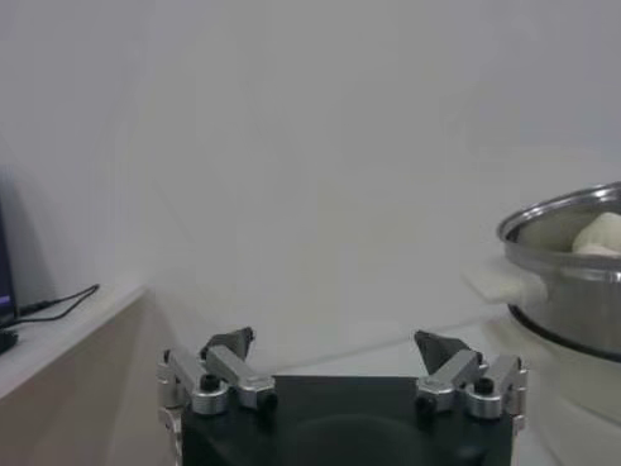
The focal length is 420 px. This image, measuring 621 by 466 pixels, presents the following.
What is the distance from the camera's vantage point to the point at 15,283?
2.349ft

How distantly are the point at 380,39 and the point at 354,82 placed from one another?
74 mm

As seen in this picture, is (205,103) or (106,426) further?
(106,426)

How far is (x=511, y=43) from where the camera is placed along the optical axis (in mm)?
631

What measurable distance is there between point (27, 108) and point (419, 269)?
68.6cm

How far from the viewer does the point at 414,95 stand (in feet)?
2.121

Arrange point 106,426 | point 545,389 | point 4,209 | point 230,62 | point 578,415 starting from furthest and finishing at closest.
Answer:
point 106,426, point 4,209, point 230,62, point 545,389, point 578,415

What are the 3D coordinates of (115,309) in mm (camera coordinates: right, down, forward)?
(-280, 110, 602)

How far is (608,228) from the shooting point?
0.418 m

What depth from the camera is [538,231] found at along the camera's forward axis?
1.451 feet

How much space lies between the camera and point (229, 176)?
2.214 feet

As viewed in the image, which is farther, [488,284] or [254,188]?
[254,188]

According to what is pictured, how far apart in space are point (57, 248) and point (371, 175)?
53.8 cm

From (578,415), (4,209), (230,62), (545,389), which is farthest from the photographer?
(4,209)

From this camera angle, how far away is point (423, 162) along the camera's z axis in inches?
26.02

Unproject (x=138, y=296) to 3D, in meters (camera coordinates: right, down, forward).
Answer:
(-0.277, 0.103, 0.675)

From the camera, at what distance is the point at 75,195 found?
69.0 centimetres

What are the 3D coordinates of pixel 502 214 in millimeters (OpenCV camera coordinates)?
(313, -30, 669)

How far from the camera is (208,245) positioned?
0.693 m

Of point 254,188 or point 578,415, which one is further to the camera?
point 254,188

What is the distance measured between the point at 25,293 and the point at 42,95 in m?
0.330

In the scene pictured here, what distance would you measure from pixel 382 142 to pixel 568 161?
11.82 inches

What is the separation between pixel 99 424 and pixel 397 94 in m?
0.777
